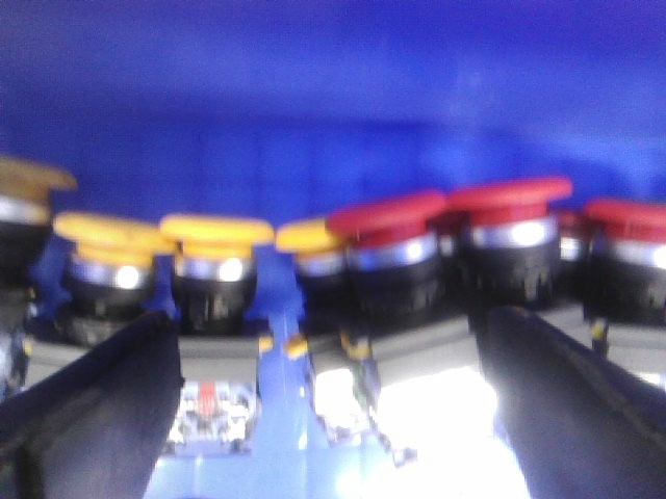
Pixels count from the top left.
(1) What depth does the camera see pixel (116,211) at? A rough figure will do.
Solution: About 19cm.
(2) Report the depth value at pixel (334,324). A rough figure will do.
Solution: About 17cm.
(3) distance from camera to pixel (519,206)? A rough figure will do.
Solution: About 15cm.
